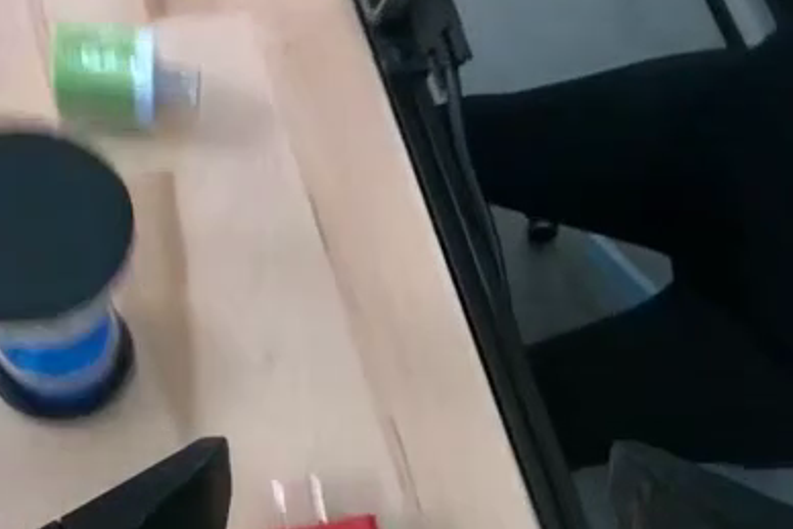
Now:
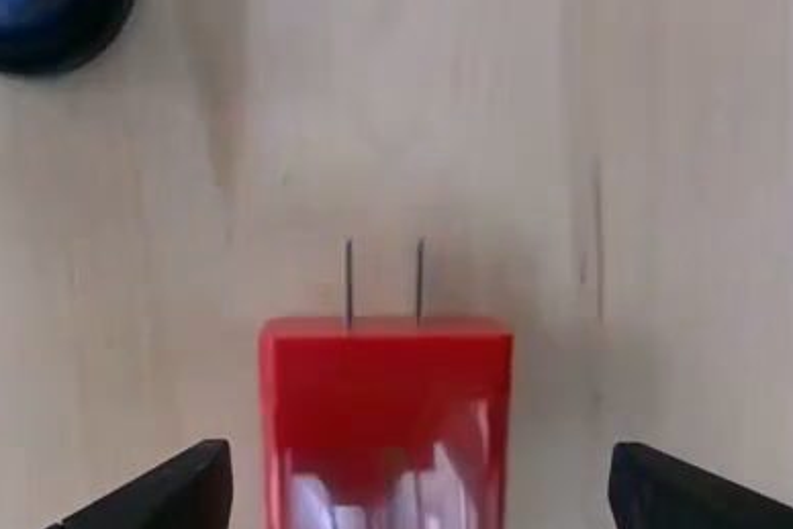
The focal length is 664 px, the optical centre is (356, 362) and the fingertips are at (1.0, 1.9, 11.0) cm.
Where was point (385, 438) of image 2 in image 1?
out of view
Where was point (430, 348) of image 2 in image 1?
out of view
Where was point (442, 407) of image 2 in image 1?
out of view
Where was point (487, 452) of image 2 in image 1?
out of view
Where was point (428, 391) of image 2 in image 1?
out of view
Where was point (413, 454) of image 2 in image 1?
out of view
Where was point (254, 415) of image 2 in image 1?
out of view
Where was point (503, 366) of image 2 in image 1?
out of view
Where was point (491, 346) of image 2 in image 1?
[364, 520]
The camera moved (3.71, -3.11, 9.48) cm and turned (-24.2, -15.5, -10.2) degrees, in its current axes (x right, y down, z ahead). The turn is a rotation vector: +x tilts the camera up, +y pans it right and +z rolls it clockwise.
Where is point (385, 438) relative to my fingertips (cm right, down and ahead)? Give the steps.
In image 1: out of view, so can't triangulate
Depth by eye ~ 12.0 cm
Right of the camera = (x - centre x) * depth / focal length = (385 - 356) * 12.0 / 664 = 0.5 cm
Down from the camera = (y - centre y) * depth / focal length = (438 - 362) * 12.0 / 664 = 1.4 cm
Offset = (right, down, depth) - fingertips = (0.5, 1.4, 12.0) - (1.0, 1.9, 11.0) = (-0.5, -0.5, 1.0) cm
Between the fingers? maybe
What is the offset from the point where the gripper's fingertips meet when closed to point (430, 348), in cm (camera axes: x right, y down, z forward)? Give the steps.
In image 1: out of view, so can't triangulate
Depth by eye ~ 11.7 cm
Right of the camera = (x - centre x) * depth / focal length = (430 - 356) * 11.7 / 664 = 1.3 cm
Down from the camera = (y - centre y) * depth / focal length = (348 - 362) * 11.7 / 664 = -0.2 cm
Offset = (right, down, depth) - fingertips = (1.3, -0.2, 11.7) - (1.0, 1.9, 11.0) = (0.3, -2.1, 0.7) cm
Between the fingers? maybe
